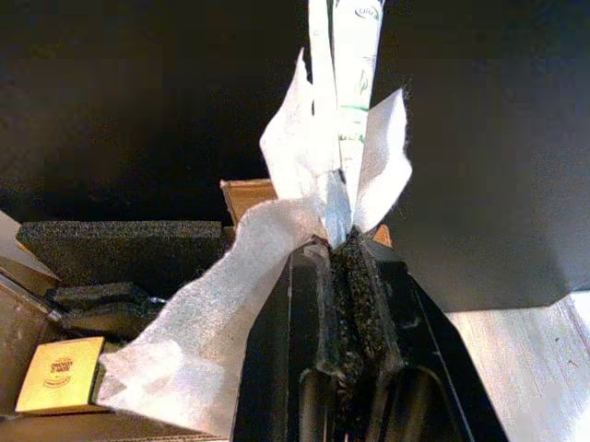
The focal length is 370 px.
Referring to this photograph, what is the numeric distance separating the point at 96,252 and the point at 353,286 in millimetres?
432

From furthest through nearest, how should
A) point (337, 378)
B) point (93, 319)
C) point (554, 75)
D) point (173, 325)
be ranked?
point (93, 319) → point (554, 75) → point (173, 325) → point (337, 378)

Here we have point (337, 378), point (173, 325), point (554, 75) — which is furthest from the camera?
point (554, 75)

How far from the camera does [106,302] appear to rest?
0.474 meters

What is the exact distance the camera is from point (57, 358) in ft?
1.434

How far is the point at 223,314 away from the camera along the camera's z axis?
0.093 metres

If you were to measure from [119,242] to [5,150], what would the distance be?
136 mm

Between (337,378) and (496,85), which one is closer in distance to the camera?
(337,378)

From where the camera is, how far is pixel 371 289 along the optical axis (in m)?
0.071

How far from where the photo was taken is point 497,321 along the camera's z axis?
73.5 centimetres

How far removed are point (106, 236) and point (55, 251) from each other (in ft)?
0.255

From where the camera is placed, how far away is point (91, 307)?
1.575 ft

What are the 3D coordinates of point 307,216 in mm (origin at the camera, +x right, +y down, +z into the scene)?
(3, 0, 99)

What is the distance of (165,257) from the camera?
436 mm

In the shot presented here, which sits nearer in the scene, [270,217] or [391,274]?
[391,274]

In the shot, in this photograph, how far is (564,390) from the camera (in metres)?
0.654

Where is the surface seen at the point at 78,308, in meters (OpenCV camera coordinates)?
(-0.285, 0.120, 0.487)

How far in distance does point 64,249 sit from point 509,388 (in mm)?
743

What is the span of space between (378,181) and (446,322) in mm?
45

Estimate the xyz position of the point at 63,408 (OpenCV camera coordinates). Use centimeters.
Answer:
(-25.6, 21.2, 41.0)

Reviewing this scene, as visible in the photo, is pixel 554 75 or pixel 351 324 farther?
pixel 554 75

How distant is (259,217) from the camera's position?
0.327 ft

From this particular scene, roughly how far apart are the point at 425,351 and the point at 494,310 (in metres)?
0.778
